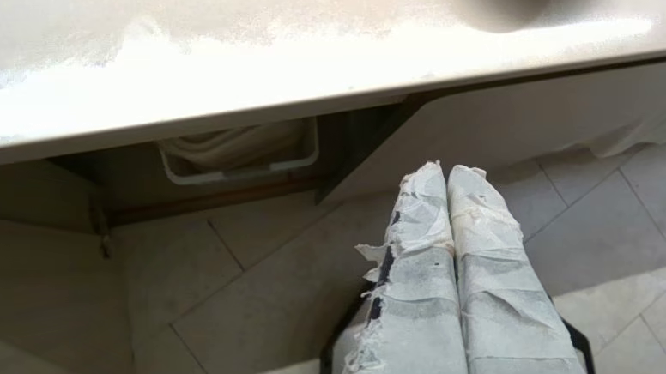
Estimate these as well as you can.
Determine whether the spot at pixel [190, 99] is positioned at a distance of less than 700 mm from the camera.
yes
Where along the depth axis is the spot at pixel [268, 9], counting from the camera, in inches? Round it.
about 14 in
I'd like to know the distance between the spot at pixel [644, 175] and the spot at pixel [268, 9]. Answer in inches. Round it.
about 54 in
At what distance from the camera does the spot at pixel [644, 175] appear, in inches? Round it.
about 55 in
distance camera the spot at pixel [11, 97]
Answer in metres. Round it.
about 0.33 m
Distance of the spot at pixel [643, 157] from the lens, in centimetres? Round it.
about 141 cm
